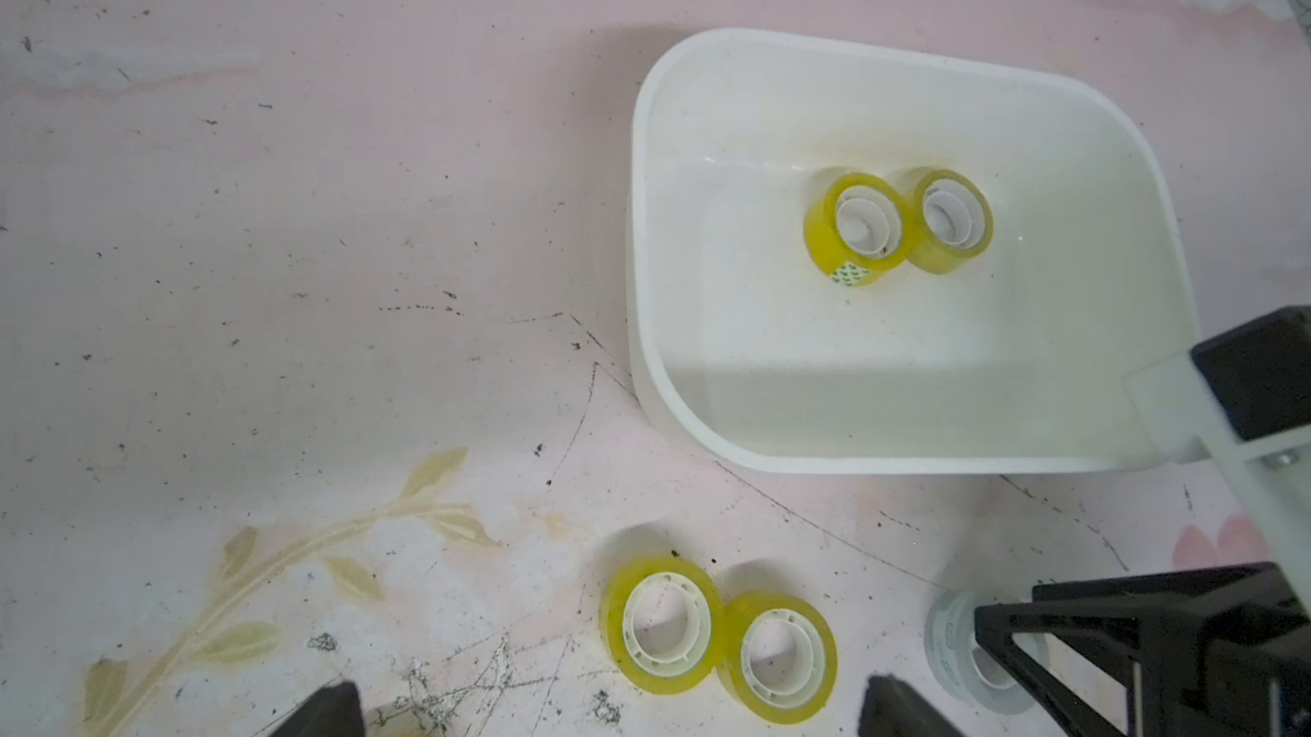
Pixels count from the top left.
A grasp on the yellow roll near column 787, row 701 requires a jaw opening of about 5cm.
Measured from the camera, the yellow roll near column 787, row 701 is 23cm away.
